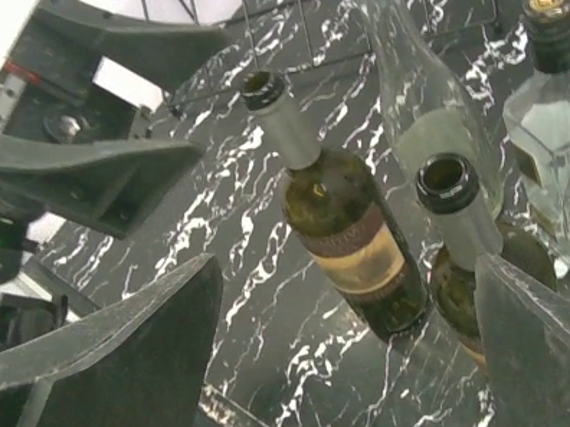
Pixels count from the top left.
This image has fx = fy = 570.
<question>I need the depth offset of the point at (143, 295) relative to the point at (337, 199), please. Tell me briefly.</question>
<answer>Something like -10.6 inches.</answer>
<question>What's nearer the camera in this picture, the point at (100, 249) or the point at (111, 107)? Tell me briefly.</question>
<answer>It's the point at (111, 107).</answer>
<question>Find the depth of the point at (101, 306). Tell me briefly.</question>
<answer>Close to 29.5 inches.</answer>
